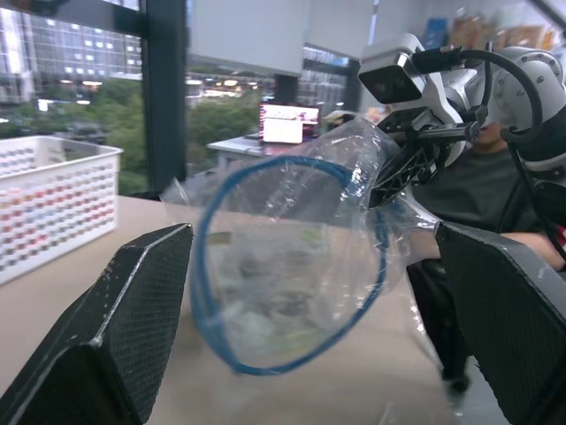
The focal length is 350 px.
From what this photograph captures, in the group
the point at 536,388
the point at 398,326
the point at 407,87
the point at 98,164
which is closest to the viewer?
the point at 536,388

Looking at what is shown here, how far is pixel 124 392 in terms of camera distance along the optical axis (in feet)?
0.201

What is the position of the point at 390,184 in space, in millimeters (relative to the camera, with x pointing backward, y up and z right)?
(-260, 22, 79)

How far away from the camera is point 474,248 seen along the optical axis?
0.268ft

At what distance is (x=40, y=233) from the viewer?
0.452 meters

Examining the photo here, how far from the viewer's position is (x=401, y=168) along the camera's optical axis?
0.875 feet

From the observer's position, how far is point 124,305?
0.062 meters

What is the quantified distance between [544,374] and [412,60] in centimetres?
24.1

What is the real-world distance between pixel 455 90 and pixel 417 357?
0.860ft

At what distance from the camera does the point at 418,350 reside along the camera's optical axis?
37.4 centimetres

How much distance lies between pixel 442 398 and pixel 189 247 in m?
0.320

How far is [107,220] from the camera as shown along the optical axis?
0.567m

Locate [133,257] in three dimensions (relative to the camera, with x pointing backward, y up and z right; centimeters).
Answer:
(-7.0, -0.8, -3.0)

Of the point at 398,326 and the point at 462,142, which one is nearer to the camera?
the point at 462,142

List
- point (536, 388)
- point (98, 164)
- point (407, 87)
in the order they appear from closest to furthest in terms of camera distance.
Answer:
point (536, 388)
point (407, 87)
point (98, 164)

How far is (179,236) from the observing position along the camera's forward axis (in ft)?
0.302

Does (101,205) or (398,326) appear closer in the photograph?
(398,326)

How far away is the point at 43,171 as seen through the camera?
0.429m

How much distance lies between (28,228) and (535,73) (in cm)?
55.5

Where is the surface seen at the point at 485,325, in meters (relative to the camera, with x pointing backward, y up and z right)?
(-0.074, -0.023, 0.043)

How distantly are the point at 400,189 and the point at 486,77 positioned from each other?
0.116 metres

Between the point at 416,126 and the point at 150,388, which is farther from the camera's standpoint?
the point at 416,126

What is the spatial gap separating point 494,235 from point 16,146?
0.655 metres
